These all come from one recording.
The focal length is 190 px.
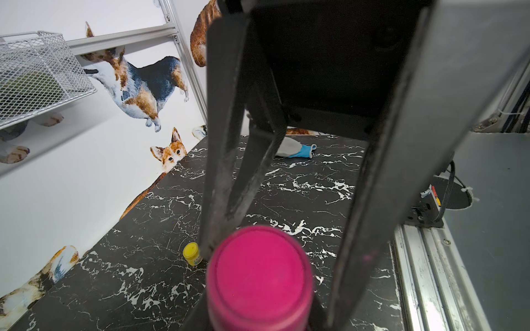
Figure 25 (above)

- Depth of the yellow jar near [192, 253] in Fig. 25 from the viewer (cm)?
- It's about 38.4 cm away.
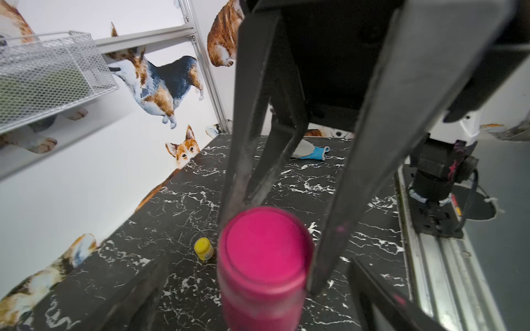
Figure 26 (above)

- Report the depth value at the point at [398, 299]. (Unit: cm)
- About 6.4 cm.
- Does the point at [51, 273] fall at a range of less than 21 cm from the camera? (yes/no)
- no
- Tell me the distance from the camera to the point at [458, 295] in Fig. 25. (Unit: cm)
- 28.3 cm, roughly.
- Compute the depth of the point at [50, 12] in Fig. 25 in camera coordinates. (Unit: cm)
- Roughly 44.4 cm.
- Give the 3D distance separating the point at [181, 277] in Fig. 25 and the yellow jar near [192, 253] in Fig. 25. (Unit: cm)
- Best guess: 5.4 cm.
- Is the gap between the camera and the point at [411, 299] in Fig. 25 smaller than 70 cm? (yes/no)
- yes
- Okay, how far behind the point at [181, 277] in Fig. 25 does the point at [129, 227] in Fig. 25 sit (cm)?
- Close to 14.0 cm.
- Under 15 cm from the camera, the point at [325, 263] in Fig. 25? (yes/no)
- no
